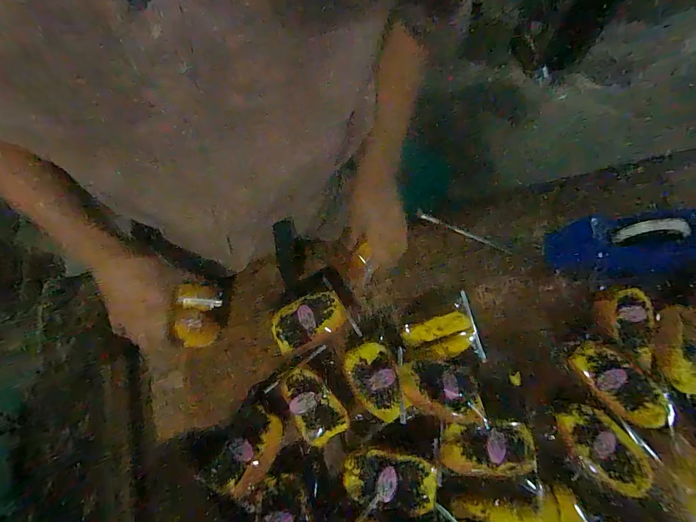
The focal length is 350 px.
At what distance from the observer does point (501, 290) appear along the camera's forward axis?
56.8 cm

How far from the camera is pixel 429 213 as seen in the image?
0.598 metres

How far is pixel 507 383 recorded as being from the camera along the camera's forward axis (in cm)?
52.0

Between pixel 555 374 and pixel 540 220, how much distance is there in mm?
243

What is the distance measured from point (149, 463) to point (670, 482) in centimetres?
68.0

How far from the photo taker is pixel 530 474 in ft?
1.474

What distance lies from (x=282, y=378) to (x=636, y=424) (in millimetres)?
486

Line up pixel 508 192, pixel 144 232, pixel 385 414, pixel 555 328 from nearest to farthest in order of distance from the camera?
pixel 144 232
pixel 385 414
pixel 555 328
pixel 508 192

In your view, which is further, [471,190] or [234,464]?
[471,190]

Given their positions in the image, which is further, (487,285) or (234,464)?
(487,285)

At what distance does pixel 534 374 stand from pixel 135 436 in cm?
57.5

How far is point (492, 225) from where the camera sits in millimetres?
597

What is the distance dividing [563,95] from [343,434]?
0.529 meters

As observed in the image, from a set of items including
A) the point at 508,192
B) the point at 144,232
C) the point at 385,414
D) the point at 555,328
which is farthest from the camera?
the point at 508,192

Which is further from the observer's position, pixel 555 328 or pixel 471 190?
pixel 471 190

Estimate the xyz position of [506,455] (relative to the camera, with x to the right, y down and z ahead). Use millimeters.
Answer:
(204, 251, 450)

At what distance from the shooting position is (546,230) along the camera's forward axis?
0.577 meters

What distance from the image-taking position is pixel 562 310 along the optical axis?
21.32 inches

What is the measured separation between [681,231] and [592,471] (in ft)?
1.164

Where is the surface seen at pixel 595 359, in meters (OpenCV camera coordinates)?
(0.354, 0.141, 0.500)

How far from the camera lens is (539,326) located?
54.0 centimetres

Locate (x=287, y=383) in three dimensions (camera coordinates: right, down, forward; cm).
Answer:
(-8.5, 17.1, 49.1)

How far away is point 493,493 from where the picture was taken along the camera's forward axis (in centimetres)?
44.1
